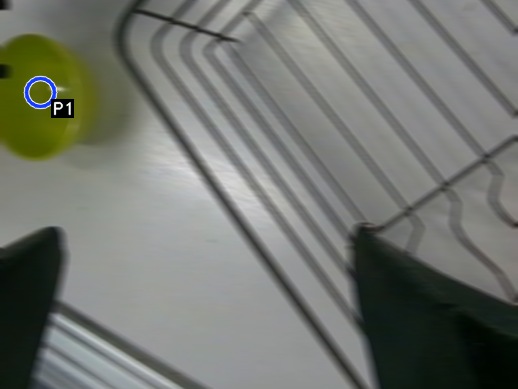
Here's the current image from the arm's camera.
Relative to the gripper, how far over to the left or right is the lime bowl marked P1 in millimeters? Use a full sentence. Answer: With respect to the gripper tips, the lateral displacement of the lime bowl marked P1 is 173 mm to the left.
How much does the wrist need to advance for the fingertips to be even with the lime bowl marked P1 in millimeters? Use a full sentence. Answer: The forward offset of the lime bowl marked P1 from the gripper's fingertips along the approach axis is 290 mm.
